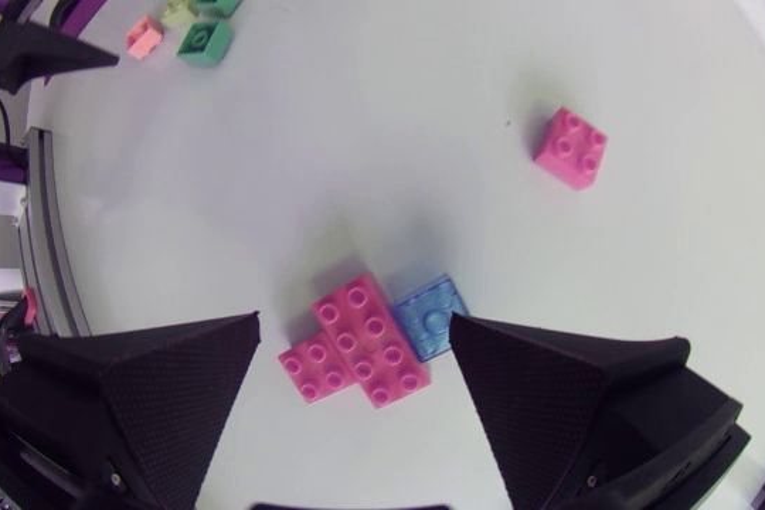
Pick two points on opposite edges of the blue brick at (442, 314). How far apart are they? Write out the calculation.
Actual span ≈ 3.1 cm
Edges: (407, 336), (464, 301)
Span in the image = sqrt((464 - 407)^2 + (336 - 301)^2) = 67 px
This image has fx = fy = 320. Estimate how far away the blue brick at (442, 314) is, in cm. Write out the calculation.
Depth = focal length * actual span / span in the image = 320 * 3.1 / 67 = 14.8 cm
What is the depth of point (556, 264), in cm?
14.7
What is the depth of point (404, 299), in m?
0.148
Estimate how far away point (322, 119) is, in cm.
17.6
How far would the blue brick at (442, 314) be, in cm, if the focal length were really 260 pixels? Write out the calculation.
Depth = focal length * actual span / span in the image = 260 * 3.1 / 67 = 12.0 cm
